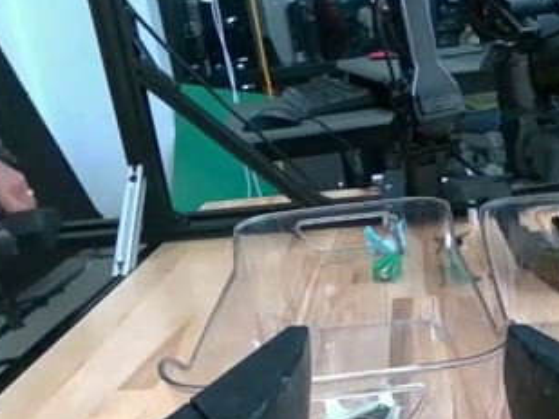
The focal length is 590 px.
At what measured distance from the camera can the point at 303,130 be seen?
3.756ft

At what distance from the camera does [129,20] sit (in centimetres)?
72.7

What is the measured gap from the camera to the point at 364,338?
0.468 metres

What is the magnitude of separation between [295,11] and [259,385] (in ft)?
12.025

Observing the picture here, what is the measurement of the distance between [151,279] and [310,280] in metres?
0.200

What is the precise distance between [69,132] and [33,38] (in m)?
0.504

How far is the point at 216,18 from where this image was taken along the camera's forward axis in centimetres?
362.9

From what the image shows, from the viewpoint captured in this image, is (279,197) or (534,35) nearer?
(534,35)

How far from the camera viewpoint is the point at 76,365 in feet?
1.679

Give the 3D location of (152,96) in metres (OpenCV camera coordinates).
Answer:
(-0.159, -0.144, 0.795)

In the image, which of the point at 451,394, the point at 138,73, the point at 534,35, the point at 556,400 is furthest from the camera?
the point at 138,73

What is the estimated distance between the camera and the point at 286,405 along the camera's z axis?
0.082 metres

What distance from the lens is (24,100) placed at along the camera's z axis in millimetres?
3223

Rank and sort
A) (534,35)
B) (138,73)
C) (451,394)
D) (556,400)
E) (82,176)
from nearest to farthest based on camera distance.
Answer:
(556,400) < (451,394) < (534,35) < (138,73) < (82,176)

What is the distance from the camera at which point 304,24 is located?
356.4 centimetres

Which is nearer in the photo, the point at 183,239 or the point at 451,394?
the point at 451,394

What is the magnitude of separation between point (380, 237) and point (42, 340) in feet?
1.139

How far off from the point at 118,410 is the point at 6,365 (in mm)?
148

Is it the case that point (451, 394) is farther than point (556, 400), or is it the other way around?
point (451, 394)

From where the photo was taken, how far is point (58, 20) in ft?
10.799

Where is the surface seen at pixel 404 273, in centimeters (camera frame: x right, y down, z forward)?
(12.5, 6.4, 57.5)

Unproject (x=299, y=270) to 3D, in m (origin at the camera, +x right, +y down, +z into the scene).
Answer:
(0.022, 0.062, 0.599)

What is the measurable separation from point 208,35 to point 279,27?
1.413 ft
